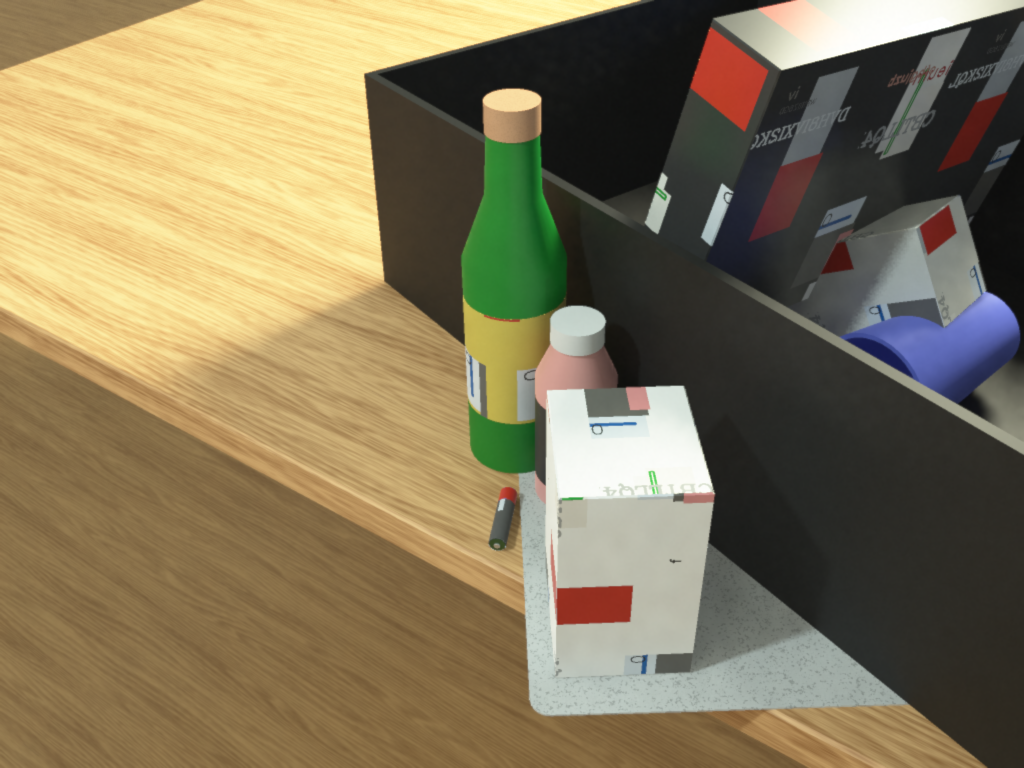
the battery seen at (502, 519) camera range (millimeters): 624
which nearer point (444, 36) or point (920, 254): point (920, 254)
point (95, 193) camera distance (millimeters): 986
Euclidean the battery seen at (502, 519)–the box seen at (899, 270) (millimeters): 289
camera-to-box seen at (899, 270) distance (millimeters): 664
